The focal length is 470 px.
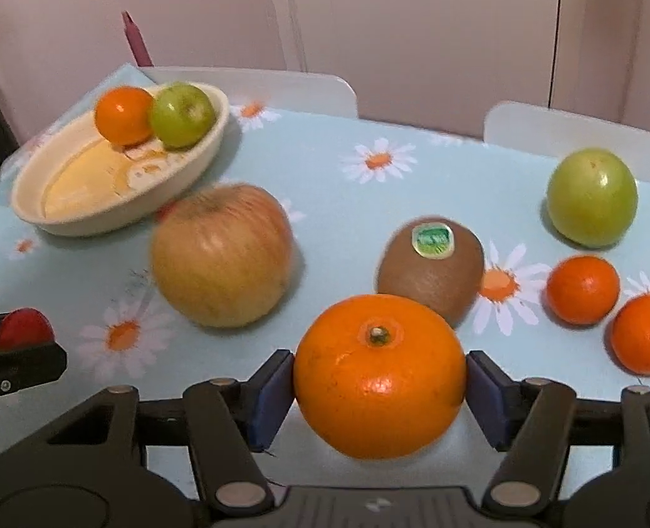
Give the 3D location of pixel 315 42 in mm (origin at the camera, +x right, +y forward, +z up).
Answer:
(-41, 1312, 672)

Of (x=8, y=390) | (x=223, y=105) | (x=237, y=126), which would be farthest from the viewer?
(x=237, y=126)

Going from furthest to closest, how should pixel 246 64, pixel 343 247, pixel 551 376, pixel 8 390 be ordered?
pixel 246 64, pixel 343 247, pixel 551 376, pixel 8 390

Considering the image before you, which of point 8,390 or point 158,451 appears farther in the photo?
point 158,451

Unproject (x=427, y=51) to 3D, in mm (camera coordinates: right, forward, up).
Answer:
(268, 1155, 579)

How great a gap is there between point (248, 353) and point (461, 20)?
43.99 inches

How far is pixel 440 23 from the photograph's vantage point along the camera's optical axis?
42.37 inches

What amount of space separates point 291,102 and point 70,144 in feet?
0.725

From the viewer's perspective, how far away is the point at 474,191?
28.3 centimetres

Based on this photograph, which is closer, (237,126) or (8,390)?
(8,390)

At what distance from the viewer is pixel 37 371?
170mm

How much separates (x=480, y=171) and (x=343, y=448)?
22.8cm

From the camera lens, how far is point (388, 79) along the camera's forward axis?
128.6 cm

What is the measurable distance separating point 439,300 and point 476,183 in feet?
0.406

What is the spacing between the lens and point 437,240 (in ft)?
0.683

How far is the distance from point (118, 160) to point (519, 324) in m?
0.346

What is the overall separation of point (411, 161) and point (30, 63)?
2.675 feet

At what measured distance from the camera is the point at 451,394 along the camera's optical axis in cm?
12.1

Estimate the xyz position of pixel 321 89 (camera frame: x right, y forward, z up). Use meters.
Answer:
(-0.005, 0.359, 0.140)

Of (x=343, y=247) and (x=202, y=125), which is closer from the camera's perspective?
(x=343, y=247)

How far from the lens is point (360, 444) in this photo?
0.395 ft

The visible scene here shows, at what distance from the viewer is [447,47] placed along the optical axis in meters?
1.119

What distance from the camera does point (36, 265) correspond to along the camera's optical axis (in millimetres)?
306
